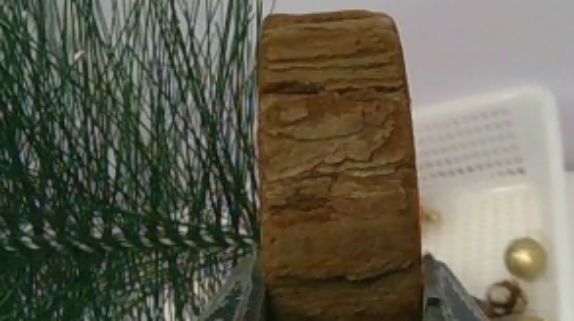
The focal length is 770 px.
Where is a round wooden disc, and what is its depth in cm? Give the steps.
Location: (341, 224)
Opposite edges: (262, 228), (418, 221)
Size in pixels = √((418 − 262)² + (228 − 221)²) = 156 px
True size ≈ 2.6 cm
Depth = focal length × true size / size in pixels = 770 × 2.6 / 156 = 12.8 cm
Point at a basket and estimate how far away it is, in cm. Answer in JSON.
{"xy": [488, 147], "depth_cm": 82.0}
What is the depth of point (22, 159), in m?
0.162
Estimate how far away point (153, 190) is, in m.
0.166
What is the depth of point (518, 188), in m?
0.817
